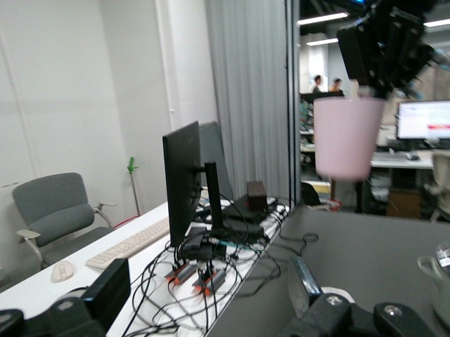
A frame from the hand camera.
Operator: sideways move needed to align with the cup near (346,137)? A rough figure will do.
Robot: 6 inches to the right
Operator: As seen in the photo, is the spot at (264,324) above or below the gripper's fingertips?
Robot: below
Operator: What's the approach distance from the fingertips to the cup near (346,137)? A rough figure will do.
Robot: 6 inches
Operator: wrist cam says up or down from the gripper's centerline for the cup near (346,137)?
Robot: up
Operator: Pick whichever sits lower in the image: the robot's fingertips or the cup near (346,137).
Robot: the robot's fingertips
